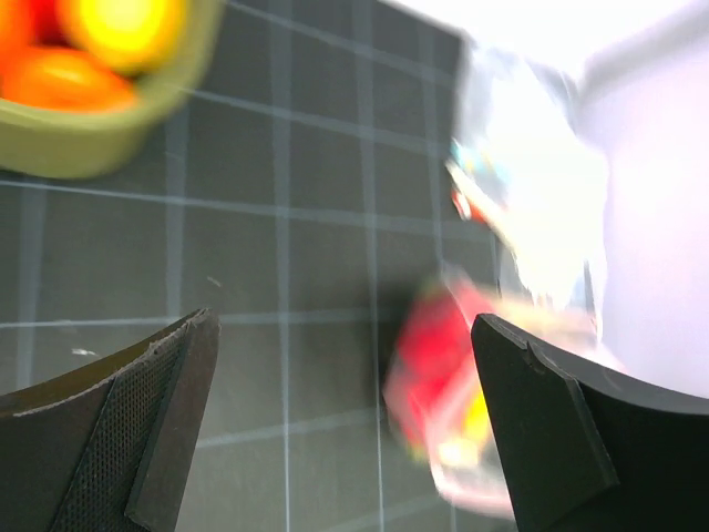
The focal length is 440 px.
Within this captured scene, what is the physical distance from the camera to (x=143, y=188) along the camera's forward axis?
378mm

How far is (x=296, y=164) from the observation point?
46.1cm

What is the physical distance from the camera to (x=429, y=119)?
0.574 m

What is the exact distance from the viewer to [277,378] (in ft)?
1.383

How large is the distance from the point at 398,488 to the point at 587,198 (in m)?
0.530

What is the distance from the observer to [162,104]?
233mm

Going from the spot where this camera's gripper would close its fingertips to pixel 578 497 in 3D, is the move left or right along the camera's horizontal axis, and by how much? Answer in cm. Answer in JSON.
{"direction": "right", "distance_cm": 4.6}

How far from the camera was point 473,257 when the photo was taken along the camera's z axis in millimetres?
585

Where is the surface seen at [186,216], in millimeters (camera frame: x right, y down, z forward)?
(-154, -47, 395)

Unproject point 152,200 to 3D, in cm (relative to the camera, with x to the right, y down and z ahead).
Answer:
(-17.9, -6.0, 38.1)

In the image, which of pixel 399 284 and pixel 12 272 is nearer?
pixel 12 272

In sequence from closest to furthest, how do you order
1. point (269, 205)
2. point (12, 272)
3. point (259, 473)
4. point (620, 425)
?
point (620, 425)
point (12, 272)
point (259, 473)
point (269, 205)

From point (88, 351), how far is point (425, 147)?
437mm

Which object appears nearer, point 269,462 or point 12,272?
point 12,272

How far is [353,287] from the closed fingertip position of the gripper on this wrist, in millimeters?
331

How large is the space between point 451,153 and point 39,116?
0.482 meters

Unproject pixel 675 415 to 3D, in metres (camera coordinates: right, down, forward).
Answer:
(0.043, 0.020, 0.058)

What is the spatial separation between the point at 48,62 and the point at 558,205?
0.635 m

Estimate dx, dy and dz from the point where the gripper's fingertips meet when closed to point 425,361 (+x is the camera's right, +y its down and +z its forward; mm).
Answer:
(66, 65, 240)

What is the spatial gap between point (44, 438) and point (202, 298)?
34.2cm

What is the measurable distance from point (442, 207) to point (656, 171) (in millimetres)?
410

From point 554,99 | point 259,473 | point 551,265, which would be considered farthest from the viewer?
point 554,99

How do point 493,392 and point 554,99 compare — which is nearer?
point 493,392

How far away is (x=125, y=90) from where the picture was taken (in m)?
0.304

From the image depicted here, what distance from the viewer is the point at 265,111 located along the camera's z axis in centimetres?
44.9

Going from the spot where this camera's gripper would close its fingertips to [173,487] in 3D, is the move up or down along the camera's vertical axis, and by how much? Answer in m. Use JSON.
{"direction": "down", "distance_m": 0.038}

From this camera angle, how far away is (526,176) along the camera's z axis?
633mm
